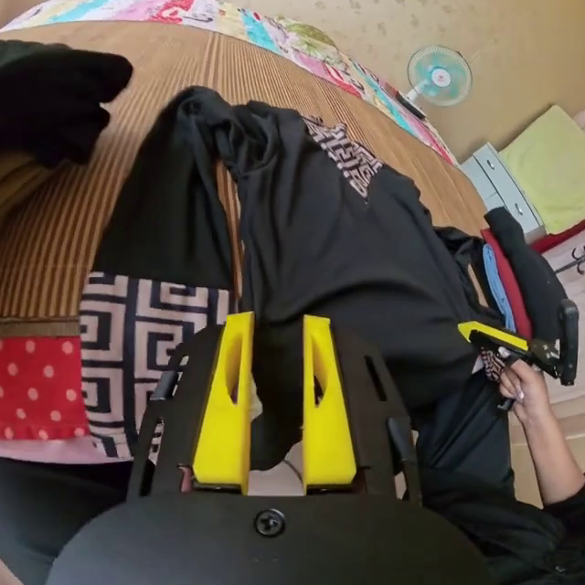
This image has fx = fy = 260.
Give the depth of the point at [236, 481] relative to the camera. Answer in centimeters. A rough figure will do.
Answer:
around 5 cm
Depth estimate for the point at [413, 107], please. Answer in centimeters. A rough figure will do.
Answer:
around 123 cm
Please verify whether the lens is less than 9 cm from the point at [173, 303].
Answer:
no
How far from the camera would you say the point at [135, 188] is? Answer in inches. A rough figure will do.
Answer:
around 8 in
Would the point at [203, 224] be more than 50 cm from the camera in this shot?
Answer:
no
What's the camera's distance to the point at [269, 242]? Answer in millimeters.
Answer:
around 236 mm
